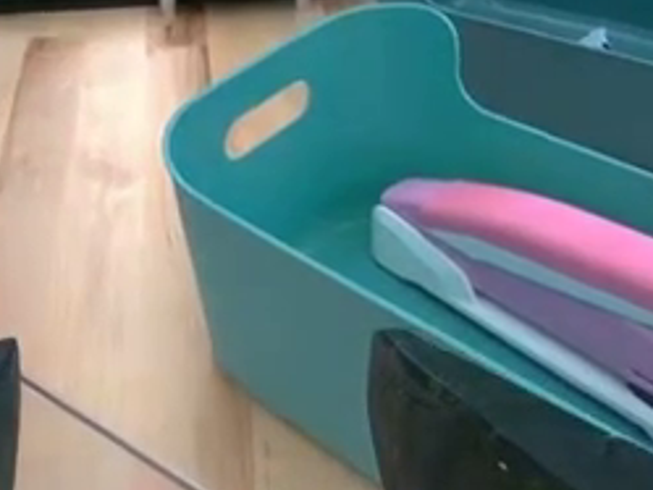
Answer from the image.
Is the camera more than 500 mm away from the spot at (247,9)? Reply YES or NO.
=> YES
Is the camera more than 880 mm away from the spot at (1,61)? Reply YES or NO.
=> NO
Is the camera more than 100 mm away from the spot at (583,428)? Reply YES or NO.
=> NO
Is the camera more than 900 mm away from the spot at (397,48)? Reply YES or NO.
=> NO
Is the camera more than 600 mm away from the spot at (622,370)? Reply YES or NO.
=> NO
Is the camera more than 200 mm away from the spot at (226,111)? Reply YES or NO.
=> YES
